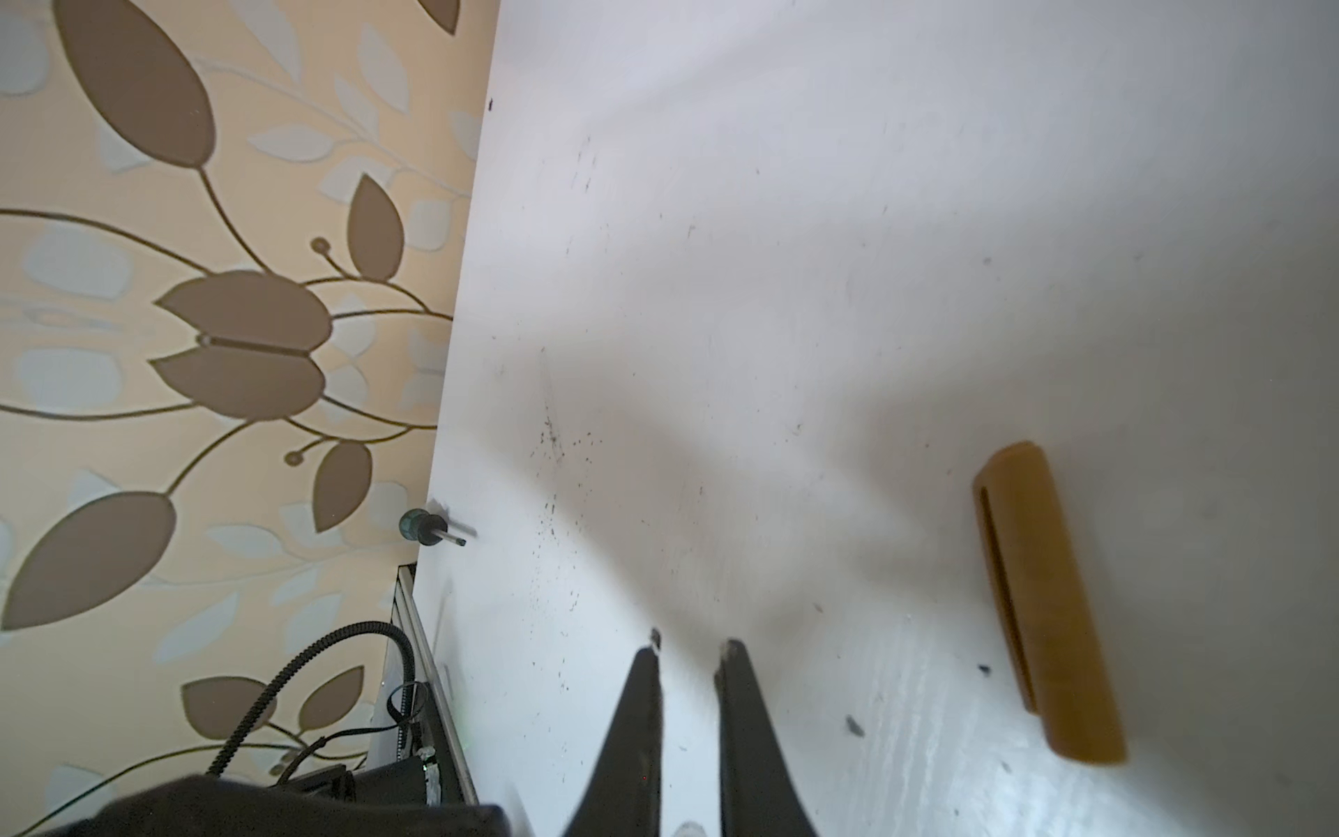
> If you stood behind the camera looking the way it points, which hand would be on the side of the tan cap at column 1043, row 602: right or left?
right
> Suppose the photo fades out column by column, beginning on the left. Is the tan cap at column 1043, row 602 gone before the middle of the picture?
no
